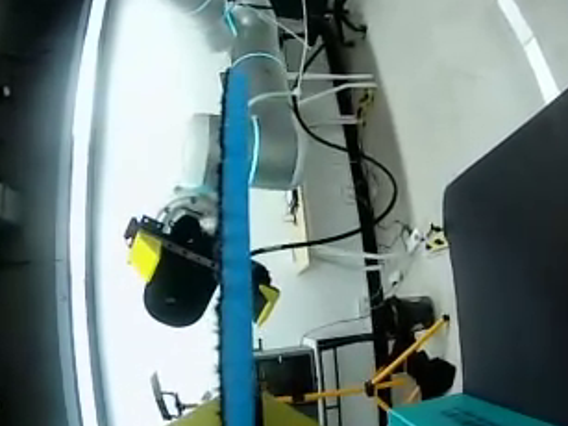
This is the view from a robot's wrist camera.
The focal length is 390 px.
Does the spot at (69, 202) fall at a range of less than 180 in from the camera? Yes.
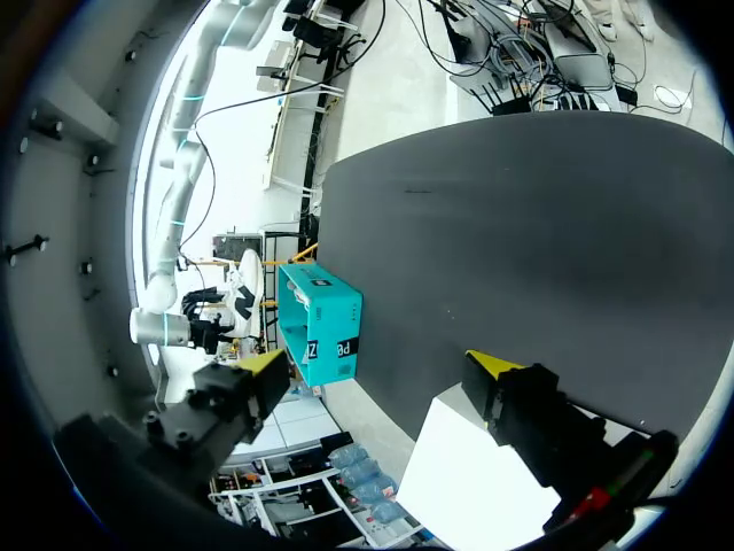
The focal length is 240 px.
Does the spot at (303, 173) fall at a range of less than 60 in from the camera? No.
